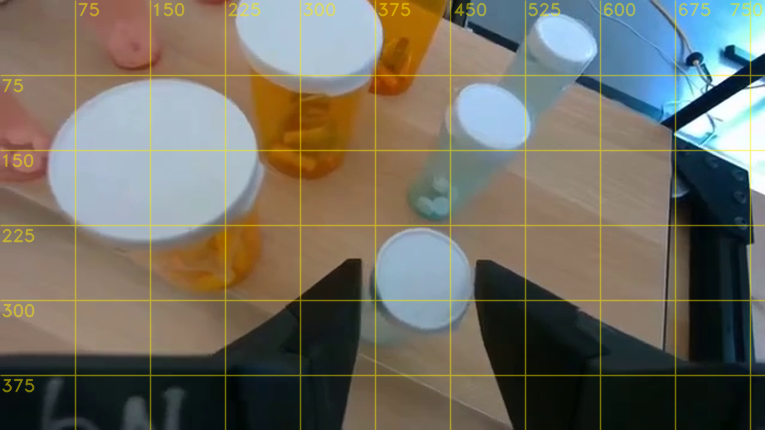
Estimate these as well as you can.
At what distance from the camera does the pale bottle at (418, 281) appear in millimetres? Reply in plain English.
Estimated at 103mm.
